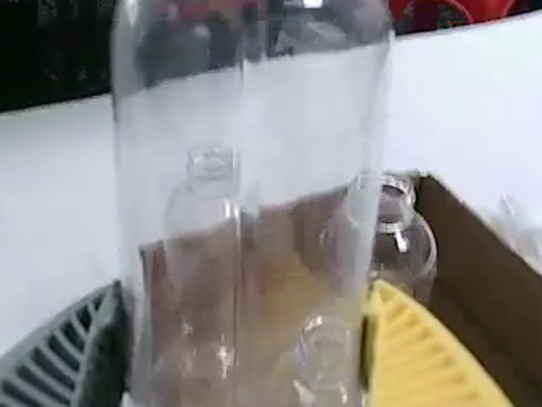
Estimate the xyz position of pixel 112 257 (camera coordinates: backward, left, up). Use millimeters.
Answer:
(-397, 88, -30)

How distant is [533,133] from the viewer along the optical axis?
475 mm

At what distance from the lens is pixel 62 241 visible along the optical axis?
40.9 centimetres

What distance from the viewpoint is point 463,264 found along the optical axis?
36.3 centimetres

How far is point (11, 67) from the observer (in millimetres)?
687

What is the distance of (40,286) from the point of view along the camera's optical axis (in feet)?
1.247

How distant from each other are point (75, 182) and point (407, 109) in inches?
9.13

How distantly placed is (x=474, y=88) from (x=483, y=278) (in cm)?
21.1

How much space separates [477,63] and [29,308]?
37.2 cm

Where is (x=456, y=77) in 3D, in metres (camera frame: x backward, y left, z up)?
(-0.536, -0.136, 0.093)

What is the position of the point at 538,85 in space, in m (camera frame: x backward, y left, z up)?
(-0.523, -0.188, 0.084)

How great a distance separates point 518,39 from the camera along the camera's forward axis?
58.0 centimetres

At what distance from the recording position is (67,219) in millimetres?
424

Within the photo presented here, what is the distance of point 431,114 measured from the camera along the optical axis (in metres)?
0.498

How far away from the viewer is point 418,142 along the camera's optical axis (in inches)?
18.53

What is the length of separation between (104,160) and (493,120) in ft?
0.854
